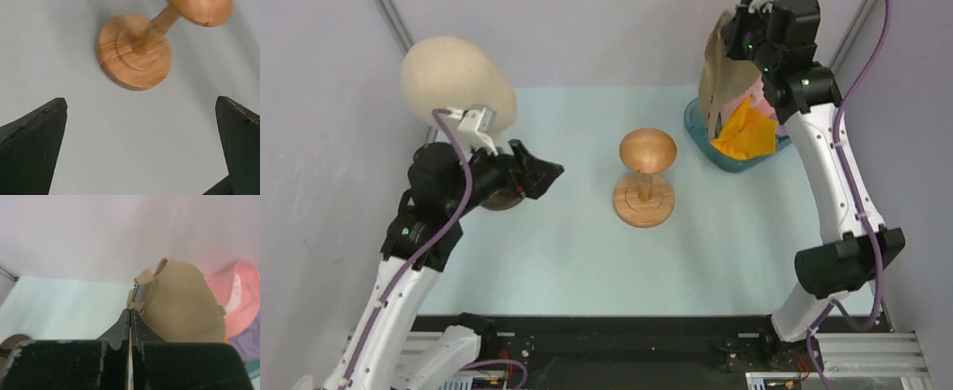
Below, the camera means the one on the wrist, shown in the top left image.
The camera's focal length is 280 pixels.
The fingertips would come level with the wooden stand near <148, 33> after a forward move of 269 mm.
Seen from the wrist camera, the wooden stand near <148, 33> is offset from the fingertips by 11 mm to the right.
